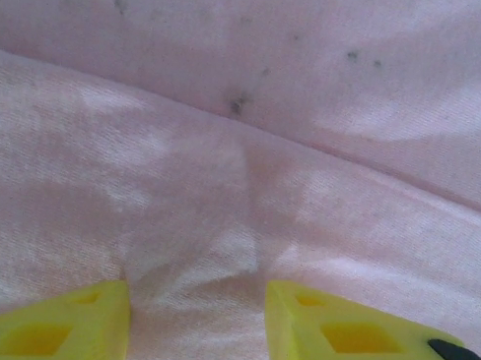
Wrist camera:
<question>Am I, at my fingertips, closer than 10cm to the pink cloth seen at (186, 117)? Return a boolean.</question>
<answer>true</answer>
